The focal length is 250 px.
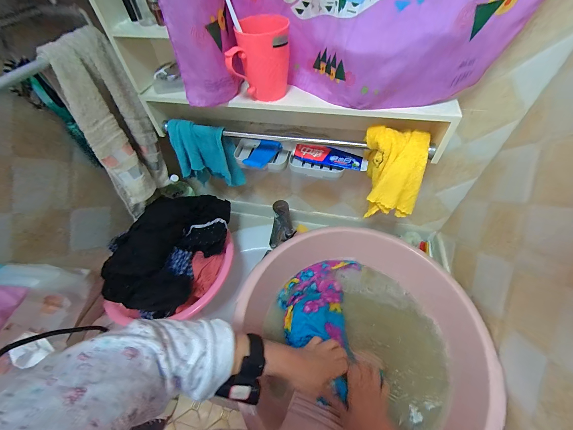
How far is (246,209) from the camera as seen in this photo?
86.5cm

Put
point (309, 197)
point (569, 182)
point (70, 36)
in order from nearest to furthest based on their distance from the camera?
point (569, 182), point (70, 36), point (309, 197)

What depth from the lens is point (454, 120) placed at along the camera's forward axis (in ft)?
1.36

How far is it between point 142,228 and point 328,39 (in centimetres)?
55.5

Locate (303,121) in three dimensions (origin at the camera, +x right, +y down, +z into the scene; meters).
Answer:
(0.038, -0.210, 0.568)

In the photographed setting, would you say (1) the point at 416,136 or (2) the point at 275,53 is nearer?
(2) the point at 275,53

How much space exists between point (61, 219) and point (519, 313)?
0.93 m

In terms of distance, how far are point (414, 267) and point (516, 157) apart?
29.2cm

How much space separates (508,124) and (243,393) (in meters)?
0.68

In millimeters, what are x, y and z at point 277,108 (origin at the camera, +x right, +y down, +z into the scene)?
(-18, -208, 491)

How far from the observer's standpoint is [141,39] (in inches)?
18.34

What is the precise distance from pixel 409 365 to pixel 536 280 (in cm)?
27.0

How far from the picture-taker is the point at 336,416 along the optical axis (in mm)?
400

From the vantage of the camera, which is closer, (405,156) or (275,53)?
(275,53)

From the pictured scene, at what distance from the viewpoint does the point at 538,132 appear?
0.43 metres

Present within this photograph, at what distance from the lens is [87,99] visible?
427 mm

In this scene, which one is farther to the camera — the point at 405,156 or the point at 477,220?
the point at 477,220

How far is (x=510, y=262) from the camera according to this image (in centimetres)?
45.7

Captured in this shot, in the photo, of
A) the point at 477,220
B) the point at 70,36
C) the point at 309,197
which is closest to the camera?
the point at 70,36

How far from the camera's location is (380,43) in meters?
0.36

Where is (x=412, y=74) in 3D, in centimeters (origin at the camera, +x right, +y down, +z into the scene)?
(18.9, -21.0, 37.8)

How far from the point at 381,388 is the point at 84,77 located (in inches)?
28.71

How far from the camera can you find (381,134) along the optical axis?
455mm
